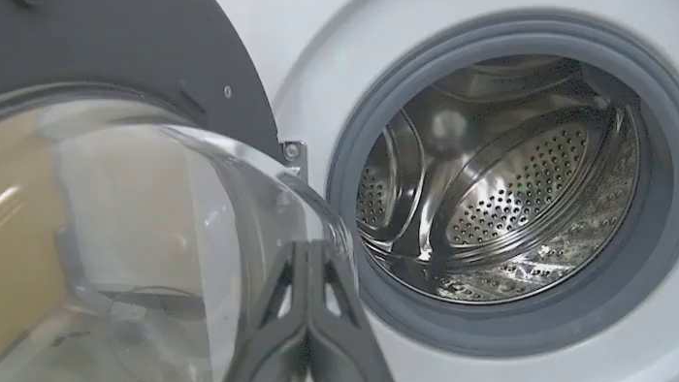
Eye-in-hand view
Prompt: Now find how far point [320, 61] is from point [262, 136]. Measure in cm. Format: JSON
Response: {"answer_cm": 11.4}

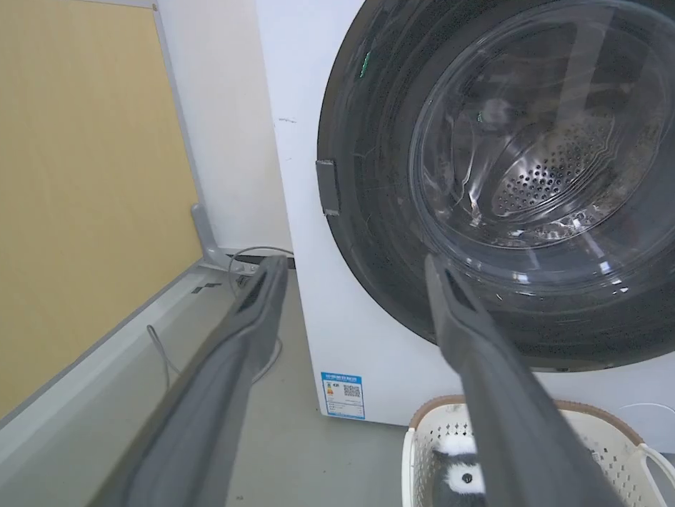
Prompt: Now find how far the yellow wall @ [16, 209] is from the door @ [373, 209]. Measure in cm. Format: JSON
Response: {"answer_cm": 66.6}

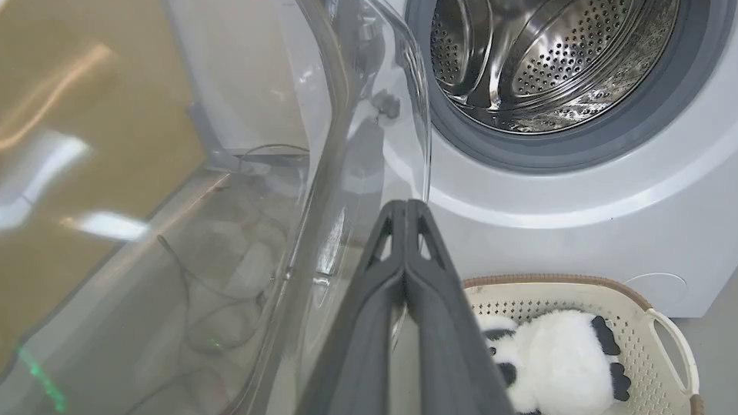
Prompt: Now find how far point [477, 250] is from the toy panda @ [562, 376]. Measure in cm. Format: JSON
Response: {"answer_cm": 19.6}

